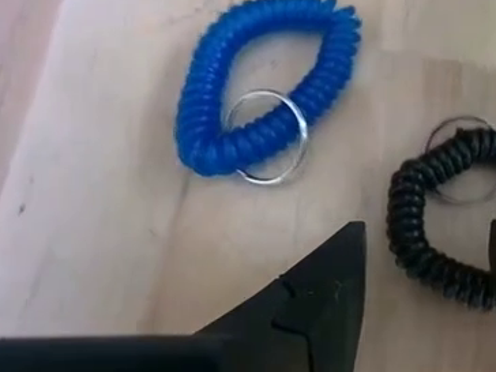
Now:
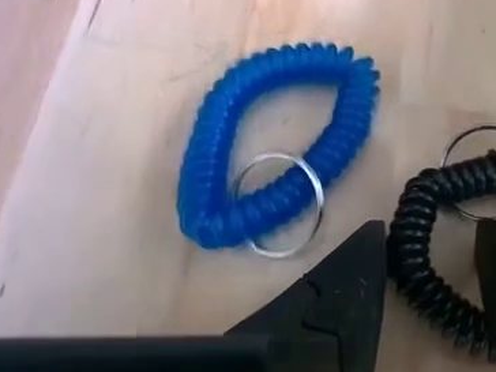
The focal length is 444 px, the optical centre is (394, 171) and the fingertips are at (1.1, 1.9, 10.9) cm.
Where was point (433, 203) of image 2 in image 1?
[421, 188]
